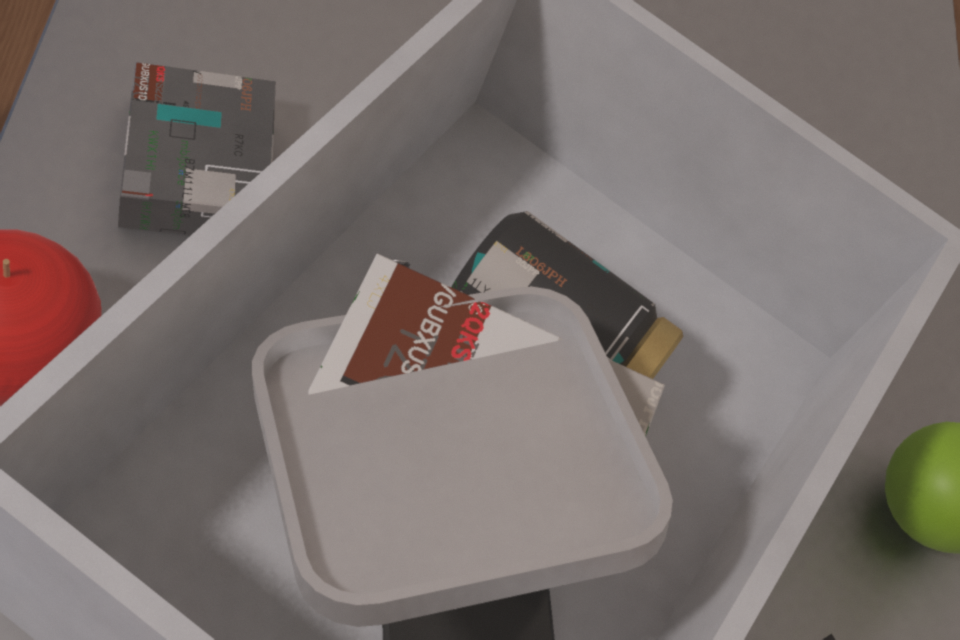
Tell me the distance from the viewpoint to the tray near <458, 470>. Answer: The depth of the tray near <458, 470> is 20.1 inches.
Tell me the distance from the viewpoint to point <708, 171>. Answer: The depth of point <708, 171> is 27.2 inches.
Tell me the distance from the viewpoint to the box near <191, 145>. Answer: The depth of the box near <191, 145> is 25.9 inches.
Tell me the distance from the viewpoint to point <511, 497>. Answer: The depth of point <511, 497> is 19.8 inches.
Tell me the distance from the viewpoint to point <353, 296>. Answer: The depth of point <353, 296> is 26.3 inches.
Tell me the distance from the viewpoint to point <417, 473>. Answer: The depth of point <417, 473> is 20.0 inches.
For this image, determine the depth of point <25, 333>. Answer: Point <25, 333> lies at roughly 21.5 inches from the camera.
